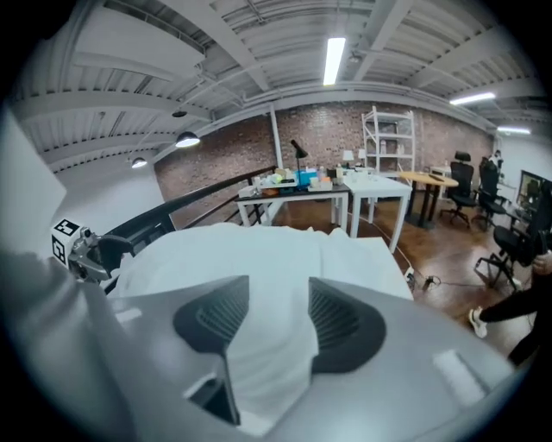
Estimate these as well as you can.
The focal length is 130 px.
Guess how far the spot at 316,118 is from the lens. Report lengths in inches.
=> 101.9
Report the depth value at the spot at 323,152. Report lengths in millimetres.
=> 2869
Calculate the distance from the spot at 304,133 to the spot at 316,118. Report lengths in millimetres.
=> 462
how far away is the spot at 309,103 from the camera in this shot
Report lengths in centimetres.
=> 241.3
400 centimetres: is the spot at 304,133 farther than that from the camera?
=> No.
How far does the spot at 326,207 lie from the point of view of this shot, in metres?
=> 2.634
